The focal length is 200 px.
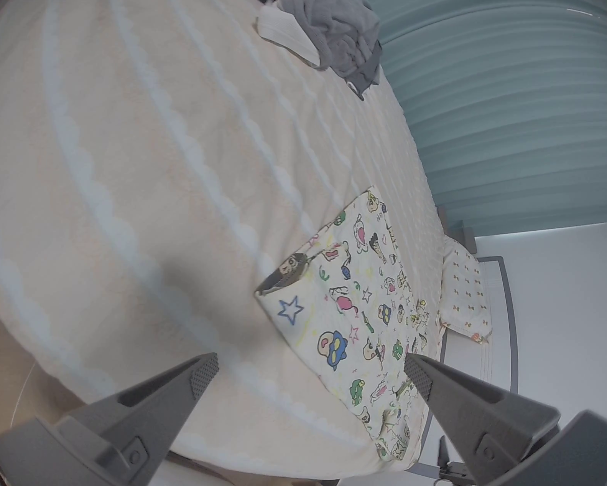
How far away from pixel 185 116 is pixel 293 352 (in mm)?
237

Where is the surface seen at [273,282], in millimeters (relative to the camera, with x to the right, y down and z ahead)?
(-27, 36, 178)

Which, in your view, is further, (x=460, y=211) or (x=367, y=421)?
(x=460, y=211)

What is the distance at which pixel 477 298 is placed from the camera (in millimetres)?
909

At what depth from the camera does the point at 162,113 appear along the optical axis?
0.124 metres

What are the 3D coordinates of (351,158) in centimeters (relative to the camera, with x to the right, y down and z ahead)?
(8.3, -15.1, 33.7)

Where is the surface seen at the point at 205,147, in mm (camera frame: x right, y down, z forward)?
(-82, -81, 150)

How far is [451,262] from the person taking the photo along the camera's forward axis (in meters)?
1.029

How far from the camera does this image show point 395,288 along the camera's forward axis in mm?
396

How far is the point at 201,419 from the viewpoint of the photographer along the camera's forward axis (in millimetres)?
108

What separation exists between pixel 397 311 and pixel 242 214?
1.267 feet

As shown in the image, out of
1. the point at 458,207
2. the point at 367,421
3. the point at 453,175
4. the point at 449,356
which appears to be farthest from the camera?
the point at 458,207

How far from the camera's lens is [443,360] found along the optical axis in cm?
86.8

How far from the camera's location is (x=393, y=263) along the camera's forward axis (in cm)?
40.4

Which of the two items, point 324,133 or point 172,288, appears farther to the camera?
point 324,133

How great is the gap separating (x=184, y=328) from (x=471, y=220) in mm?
2042

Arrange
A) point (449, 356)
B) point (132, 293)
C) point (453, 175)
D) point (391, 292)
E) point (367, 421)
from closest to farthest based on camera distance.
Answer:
point (132, 293), point (367, 421), point (391, 292), point (449, 356), point (453, 175)

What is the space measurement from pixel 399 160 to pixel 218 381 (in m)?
0.745

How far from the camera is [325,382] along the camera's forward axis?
0.653ft

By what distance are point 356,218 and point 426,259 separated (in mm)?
579

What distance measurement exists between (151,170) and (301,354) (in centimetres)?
20.1

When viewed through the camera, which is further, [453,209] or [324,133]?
[453,209]

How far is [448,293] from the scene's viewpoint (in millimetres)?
892
